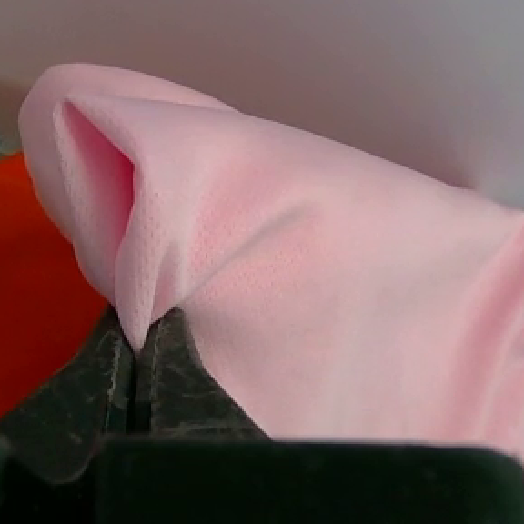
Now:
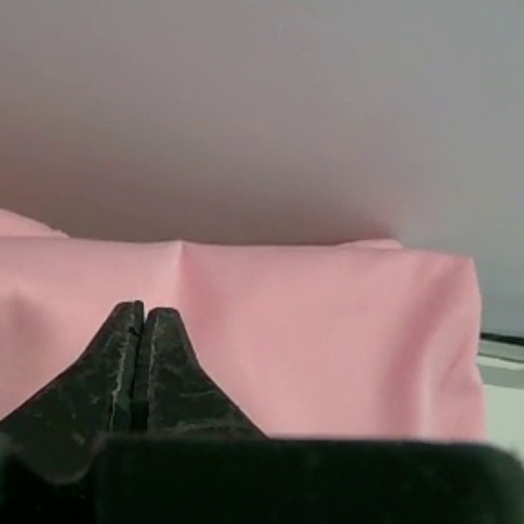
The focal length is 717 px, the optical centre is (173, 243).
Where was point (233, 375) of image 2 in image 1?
[302, 307]
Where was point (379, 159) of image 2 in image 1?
[482, 120]
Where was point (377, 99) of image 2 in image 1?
[484, 66]
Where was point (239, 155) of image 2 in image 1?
[342, 103]
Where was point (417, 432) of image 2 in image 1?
[468, 382]
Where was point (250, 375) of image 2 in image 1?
[317, 309]
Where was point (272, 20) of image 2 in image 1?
out of view
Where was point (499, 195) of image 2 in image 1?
out of view
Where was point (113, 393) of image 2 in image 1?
on the gripper
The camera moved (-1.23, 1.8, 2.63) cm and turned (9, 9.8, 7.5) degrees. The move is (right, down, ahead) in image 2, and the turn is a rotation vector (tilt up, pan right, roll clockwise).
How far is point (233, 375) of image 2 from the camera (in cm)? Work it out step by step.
Same point in image 1: (302, 307)
Lens distortion: small
Corrected for the turn = (302, 307) rotated by (-9, -9.8, -7.5) degrees = (194, 411)
Parallax in x = 194 - 233 = -39 px
Pixels from centre = 194 - 173 = 21 px
Depth = (focal length * move right - pixels from centre * move ahead) / parallax = (717 * (-1.23) - 21 * 2.63) / (-39) = (-881.91 - 55.23) / (-39) = -937.14 / (-39) = 24.0 cm
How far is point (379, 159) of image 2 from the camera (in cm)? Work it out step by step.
Same point in image 1: (482, 120)
Lens distortion: small
Corrected for the turn = (482, 120) rotated by (-9, -9.8, -7.5) degrees = (332, 209)
Parallax in y = 209 - 159 = 50 px
Pixels from centre = 209 - 243 = -34 px
Depth = (focal length * move down - pixels from centre * move ahead) / parallax = (717 * 1.8 - (-34) * 2.63) / 50 = (1290.6 - (-89.42)) / 50 = 1380.02 / 50 = 27.6 cm
